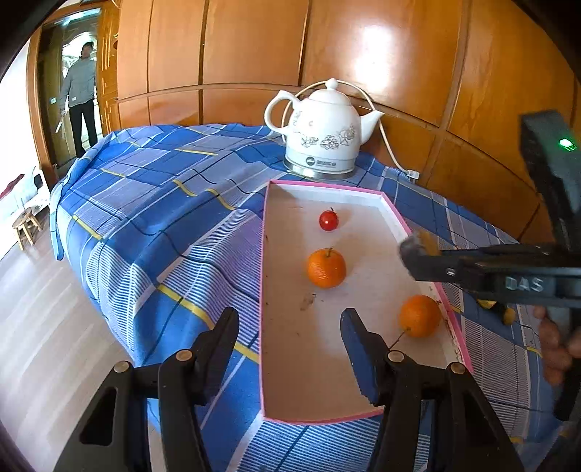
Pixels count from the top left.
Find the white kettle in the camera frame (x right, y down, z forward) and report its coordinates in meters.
(0.064, -0.211, 0.343)

